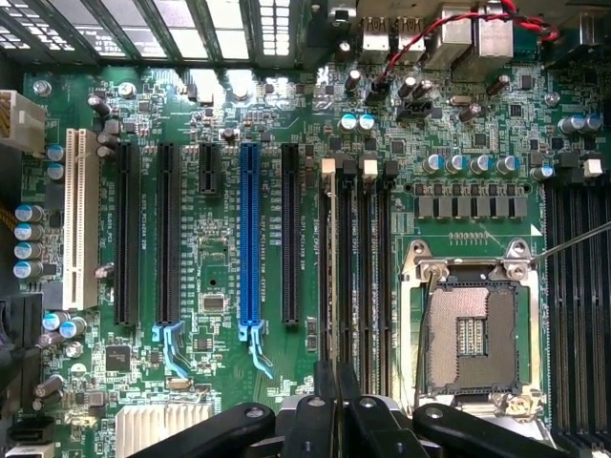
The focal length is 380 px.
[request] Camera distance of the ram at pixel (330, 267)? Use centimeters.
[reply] That's 19.5 centimetres.
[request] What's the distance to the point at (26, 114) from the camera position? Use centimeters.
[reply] Estimated at 17.2 centimetres.
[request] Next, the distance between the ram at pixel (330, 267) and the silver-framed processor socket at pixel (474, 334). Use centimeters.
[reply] Close to 8.4 centimetres.
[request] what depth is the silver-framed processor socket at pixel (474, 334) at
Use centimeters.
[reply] About 19.8 centimetres from the camera.
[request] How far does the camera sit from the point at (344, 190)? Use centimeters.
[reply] Estimated at 19.6 centimetres.
